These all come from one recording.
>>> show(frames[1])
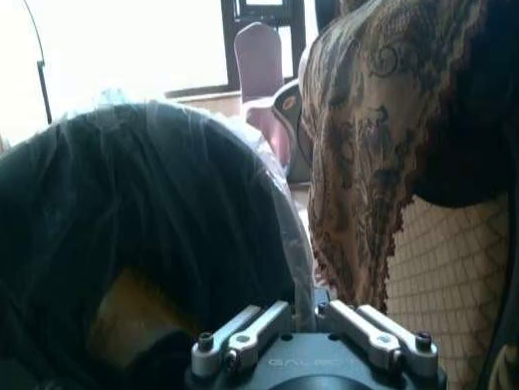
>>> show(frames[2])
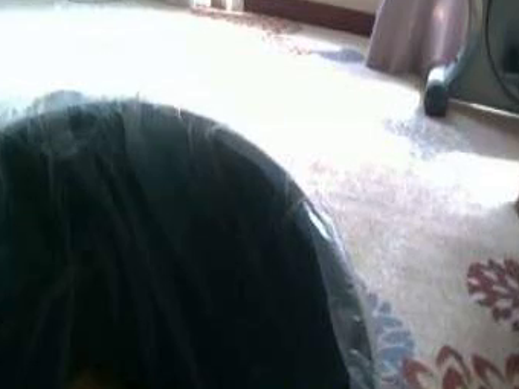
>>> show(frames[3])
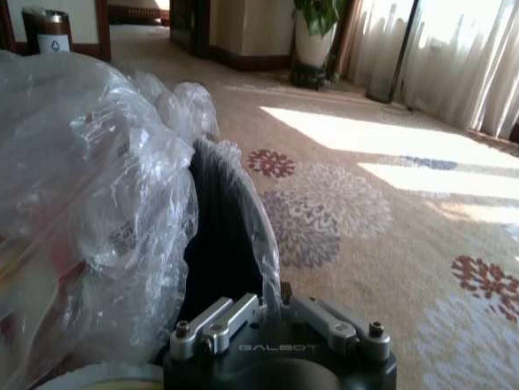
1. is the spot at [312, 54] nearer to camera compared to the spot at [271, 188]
No
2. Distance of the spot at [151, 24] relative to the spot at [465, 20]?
3.32m
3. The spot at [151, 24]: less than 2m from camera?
No
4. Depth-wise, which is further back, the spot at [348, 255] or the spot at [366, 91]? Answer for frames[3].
The spot at [366, 91]
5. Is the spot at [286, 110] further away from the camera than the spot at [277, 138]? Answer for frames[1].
No
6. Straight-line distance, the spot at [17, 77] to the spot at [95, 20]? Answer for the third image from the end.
0.80m
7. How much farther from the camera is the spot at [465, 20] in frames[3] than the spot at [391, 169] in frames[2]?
0.74m
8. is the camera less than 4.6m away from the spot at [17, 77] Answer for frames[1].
Yes
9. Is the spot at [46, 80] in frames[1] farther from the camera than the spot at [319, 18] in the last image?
Yes
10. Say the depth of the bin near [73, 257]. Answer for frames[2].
0.23m
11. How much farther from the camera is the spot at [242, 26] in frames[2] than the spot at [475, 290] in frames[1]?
2.00m
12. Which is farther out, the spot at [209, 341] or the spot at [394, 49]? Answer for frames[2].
The spot at [394, 49]
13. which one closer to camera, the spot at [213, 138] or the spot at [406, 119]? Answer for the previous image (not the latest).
The spot at [213, 138]
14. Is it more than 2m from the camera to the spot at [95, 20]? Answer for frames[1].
Yes
